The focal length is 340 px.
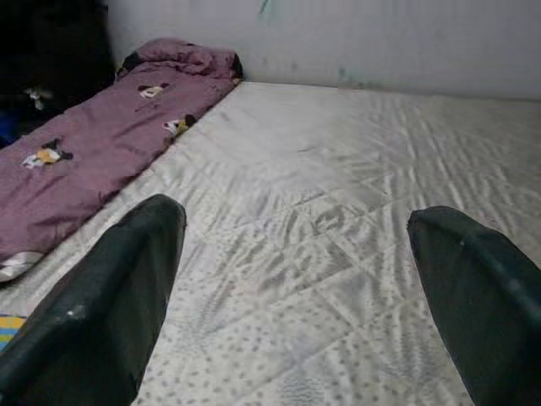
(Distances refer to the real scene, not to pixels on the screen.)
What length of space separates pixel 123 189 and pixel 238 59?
0.77 m

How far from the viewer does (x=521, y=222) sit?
0.67 m

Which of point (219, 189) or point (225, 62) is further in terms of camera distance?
point (225, 62)

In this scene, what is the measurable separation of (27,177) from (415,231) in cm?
92.0

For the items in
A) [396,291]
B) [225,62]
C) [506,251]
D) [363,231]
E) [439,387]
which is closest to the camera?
[506,251]

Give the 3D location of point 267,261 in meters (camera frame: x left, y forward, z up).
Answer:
(0.002, 0.590, -0.104)

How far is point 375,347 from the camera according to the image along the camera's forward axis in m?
0.46

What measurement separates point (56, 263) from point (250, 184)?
1.322 feet

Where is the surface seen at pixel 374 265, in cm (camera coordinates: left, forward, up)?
(-18.0, 58.1, -10.8)

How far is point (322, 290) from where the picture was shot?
21.22 inches

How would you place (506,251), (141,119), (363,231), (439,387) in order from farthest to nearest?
(141,119)
(363,231)
(439,387)
(506,251)

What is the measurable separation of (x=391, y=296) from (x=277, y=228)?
0.23 meters

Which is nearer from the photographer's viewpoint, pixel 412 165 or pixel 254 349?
pixel 254 349

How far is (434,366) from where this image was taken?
438 mm

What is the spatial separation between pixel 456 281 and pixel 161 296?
0.07 m

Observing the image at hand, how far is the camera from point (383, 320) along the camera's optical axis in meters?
0.49

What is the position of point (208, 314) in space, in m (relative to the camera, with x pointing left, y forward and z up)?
(0.088, 0.508, -0.166)

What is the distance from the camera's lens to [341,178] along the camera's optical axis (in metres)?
0.80

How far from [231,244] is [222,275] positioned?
0.07 m

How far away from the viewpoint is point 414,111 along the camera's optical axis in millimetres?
1119

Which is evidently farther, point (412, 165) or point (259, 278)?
point (412, 165)

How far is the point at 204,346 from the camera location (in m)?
0.47

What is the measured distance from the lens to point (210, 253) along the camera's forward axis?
609 mm
